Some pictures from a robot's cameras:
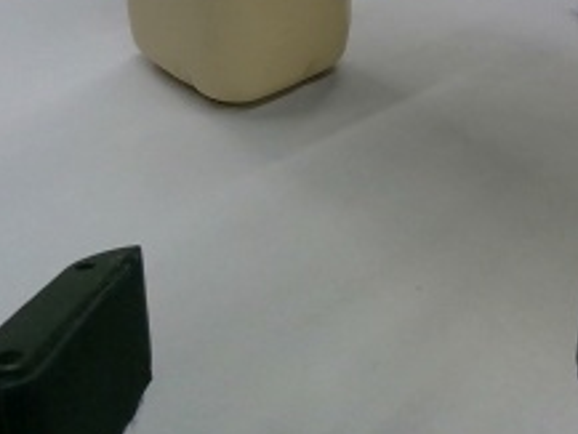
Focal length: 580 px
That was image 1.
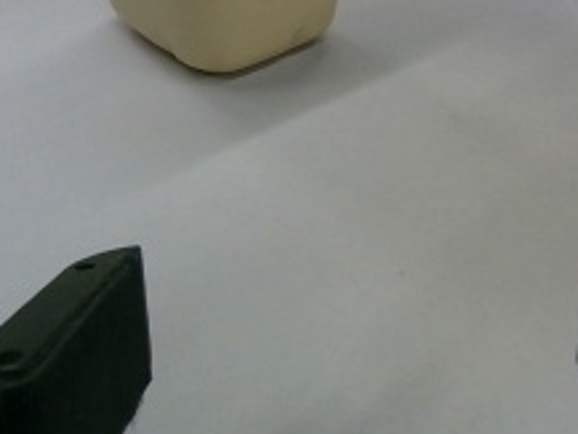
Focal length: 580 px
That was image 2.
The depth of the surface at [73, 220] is 18.7 cm.
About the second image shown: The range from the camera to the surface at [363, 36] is 28.9 cm.
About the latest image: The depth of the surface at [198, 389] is 14.9 cm.
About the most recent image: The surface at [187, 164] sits 21.1 cm from the camera.
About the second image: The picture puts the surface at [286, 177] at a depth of 20.9 cm.
